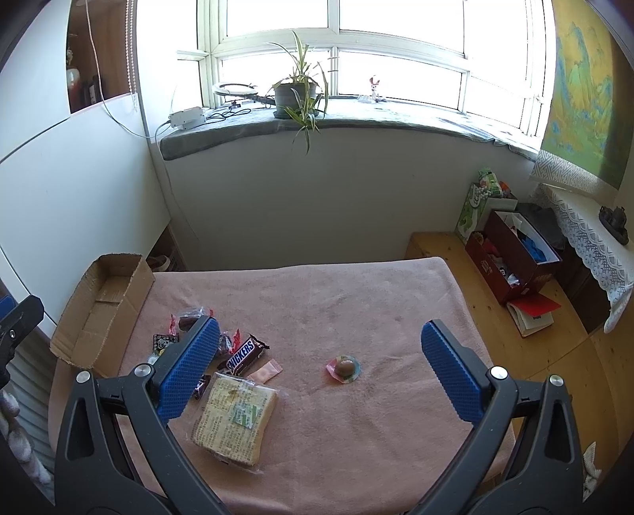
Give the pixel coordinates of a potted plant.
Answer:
[297, 95]

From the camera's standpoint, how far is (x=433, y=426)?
0.726 feet

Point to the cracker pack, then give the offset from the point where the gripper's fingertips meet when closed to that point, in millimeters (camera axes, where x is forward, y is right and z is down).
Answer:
(233, 420), offset (85, -97, 155)

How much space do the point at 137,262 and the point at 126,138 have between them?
1.423 ft

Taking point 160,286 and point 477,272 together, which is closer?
point 160,286

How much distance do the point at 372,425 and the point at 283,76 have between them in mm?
1521

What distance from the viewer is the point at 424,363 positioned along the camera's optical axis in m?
0.295

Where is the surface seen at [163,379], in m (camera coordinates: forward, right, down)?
(0.061, -0.053, 0.044)

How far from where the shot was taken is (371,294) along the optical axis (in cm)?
39.6

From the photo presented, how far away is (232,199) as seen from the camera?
0.783 metres

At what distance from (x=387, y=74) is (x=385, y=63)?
0.252 ft

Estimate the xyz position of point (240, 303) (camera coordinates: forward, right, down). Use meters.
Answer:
(0.389, -0.131, 0.089)

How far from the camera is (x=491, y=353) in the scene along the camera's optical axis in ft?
1.720

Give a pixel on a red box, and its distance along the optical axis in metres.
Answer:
(515, 257), 0.619 metres

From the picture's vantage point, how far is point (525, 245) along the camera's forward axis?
2.084ft

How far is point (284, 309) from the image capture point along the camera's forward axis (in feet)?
1.246

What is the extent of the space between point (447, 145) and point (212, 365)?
88.3cm

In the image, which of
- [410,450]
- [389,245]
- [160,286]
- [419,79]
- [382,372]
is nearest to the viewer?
[410,450]

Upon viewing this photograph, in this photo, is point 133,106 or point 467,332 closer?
point 467,332

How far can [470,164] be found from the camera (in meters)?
0.738
